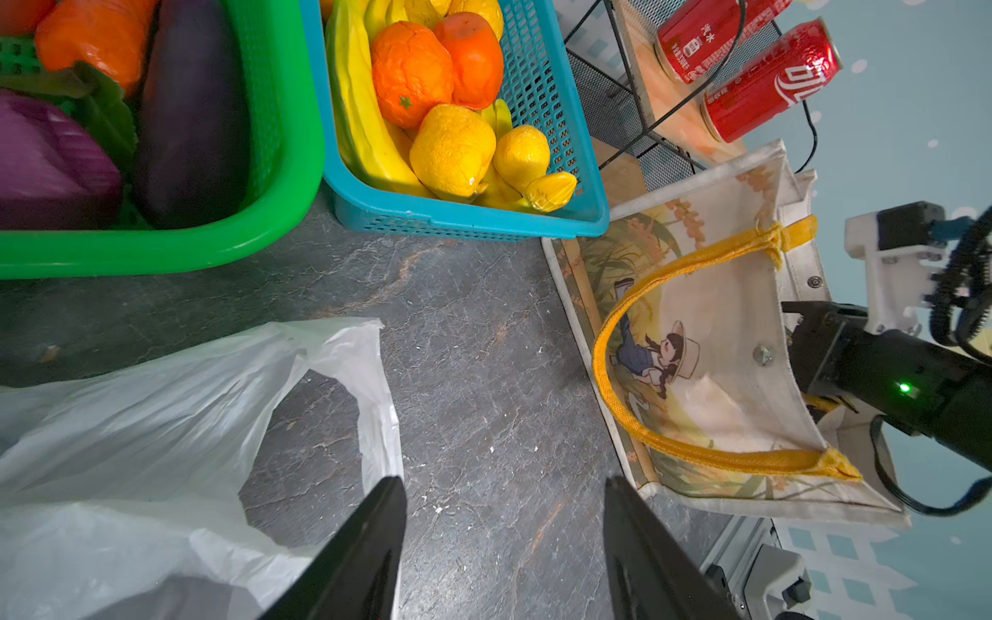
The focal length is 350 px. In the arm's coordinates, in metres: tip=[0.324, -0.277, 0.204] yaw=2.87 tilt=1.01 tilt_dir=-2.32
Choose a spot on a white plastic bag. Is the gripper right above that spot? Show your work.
White plastic bag: at (134, 419)
Where the gripper would land: (330, 472)
Gap right in the picture ≈ -0.100 m
Gap up in the picture ≈ 0.027 m
Picture right, in the arm's axes = (cos(yaw), sin(yaw)) = (cos(2.87), sin(2.87)) = (-0.963, 0.268)
Picture up, in the arm's axes = (-sin(yaw), cos(yaw)) = (-0.268, -0.963)
Move = gap right · picture right + gap up · picture up = -0.100 · (-0.963, 0.268) + 0.027 · (-0.268, -0.963) = (0.089, -0.053) m
Target = tip + move = (0.324, -0.277) + (0.089, -0.053) = (0.413, -0.330) m
Length of the move = √(0.089² + (-0.053)²) = 0.104 m
Lined up (within 0.02 m)? 0.104 ≥ 0.02, so no
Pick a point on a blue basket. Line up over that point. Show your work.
Blue basket: at (456, 215)
Where the gripper would land: (330, 472)
Gap right in the picture ≈ 0.030 m
Gap up in the picture ≈ 0.146 m
Picture right, in the arm's axes = (cos(yaw), sin(yaw)) = (cos(2.87), sin(2.87)) = (-0.963, 0.268)
Picture up, in the arm's axes = (-sin(yaw), cos(yaw)) = (-0.268, -0.963)
Move = gap right · picture right + gap up · picture up = 0.030 · (-0.963, 0.268) + 0.146 · (-0.268, -0.963) = (-0.068, -0.133) m
Target = tip + move = (0.324, -0.277) + (-0.068, -0.133) = (0.256, -0.410) m
Length of the move = √((-0.068)² + (-0.133)²) = 0.149 m
Lined up before the move (within 0.02 m)? 0.149 ≥ 0.02, so no
